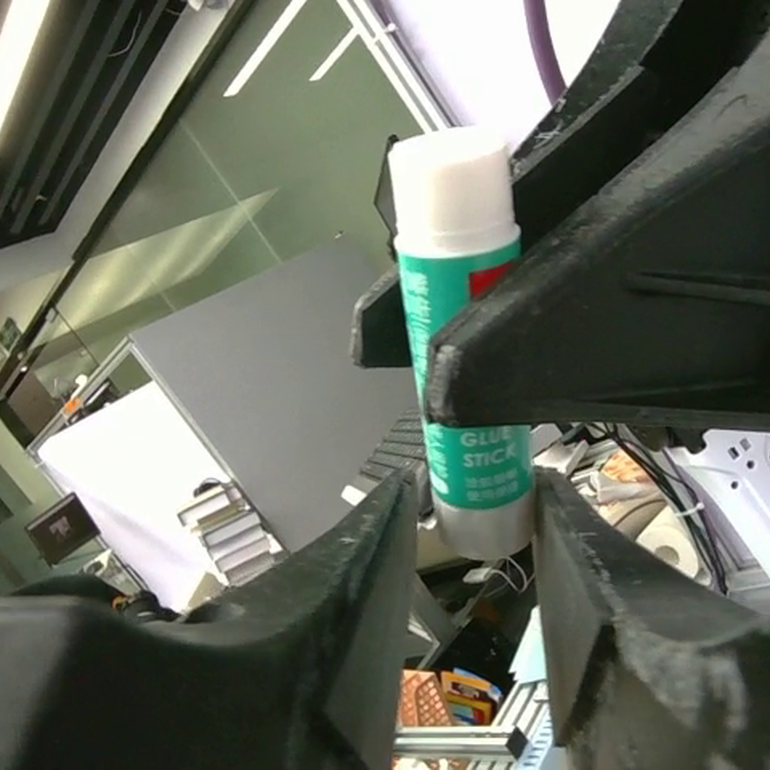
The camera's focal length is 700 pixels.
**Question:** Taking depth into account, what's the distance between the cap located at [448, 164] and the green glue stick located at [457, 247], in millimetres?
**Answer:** 12 millimetres

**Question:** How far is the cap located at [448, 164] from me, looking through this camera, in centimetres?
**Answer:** 10 centimetres

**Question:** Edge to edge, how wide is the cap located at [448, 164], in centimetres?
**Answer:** 2 centimetres

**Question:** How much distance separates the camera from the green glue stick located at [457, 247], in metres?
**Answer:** 0.10 metres

